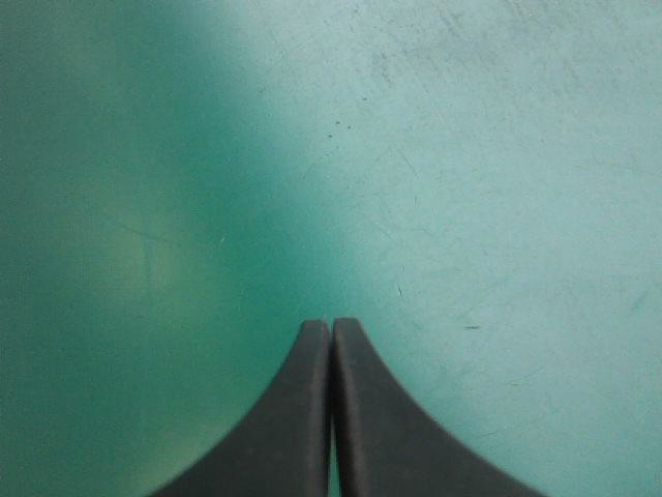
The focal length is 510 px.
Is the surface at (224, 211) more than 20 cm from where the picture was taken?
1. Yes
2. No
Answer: 1
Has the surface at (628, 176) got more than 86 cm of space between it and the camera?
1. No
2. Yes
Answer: 1
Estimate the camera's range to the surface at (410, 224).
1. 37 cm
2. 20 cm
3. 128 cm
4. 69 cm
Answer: 1
